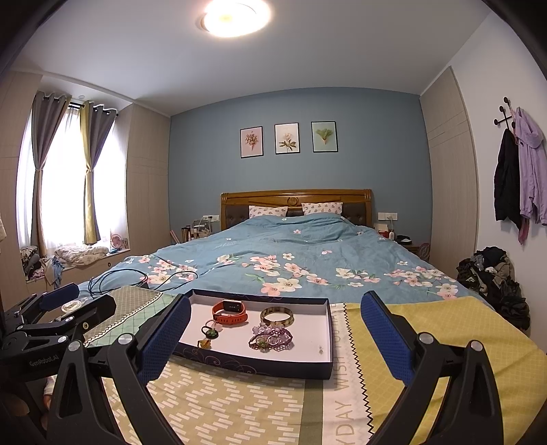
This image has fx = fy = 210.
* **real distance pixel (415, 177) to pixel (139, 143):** 3.52 meters.
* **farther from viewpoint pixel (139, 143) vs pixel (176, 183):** Pixel (176, 183).
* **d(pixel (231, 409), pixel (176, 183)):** 3.09 meters.
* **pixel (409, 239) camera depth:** 2.12 meters.
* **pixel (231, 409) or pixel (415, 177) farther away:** Pixel (415, 177).
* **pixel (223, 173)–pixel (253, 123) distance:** 0.77 meters.
